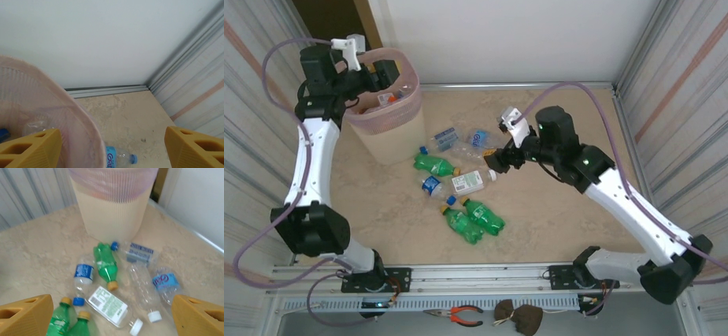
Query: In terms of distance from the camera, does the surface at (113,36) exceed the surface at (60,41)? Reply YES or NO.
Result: YES
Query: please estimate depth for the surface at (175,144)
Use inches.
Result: 3.1
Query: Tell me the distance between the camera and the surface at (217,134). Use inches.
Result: 28.6
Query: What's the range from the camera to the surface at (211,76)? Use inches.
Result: 29.1
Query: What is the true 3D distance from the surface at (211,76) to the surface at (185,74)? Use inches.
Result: 5.3
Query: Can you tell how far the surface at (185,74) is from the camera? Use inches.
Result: 33.0
